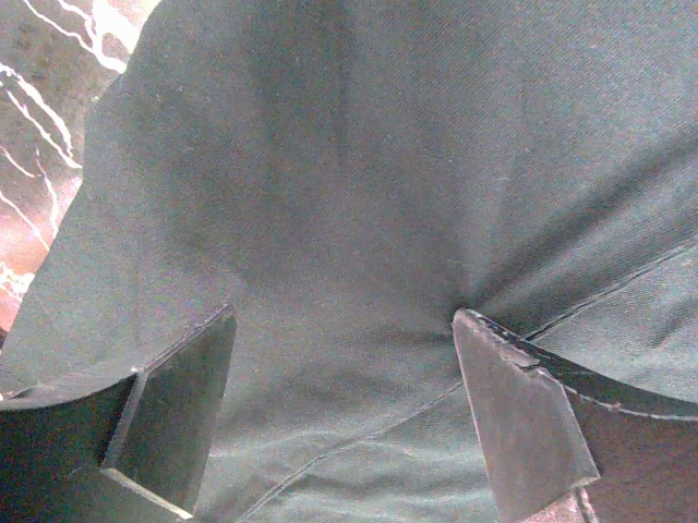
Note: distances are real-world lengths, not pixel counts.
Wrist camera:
The estimated distance from the spot at pixel x=192, y=100 to the spot at pixel x=143, y=361 is 8.5cm.
The spot at pixel x=192, y=100 is at a depth of 13.5cm.
Along the camera's viewing axis, the spot at pixel x=479, y=48 is 10.4cm out.
Between the spot at pixel x=491, y=114 and the spot at pixel x=304, y=425, the one lying at greater depth is the spot at pixel x=304, y=425.
The spot at pixel x=17, y=118 is farther from the camera than the spot at pixel x=143, y=361 by 7.8cm.
From where the picture was taken, the spot at pixel x=387, y=281 is about 14.3cm away.
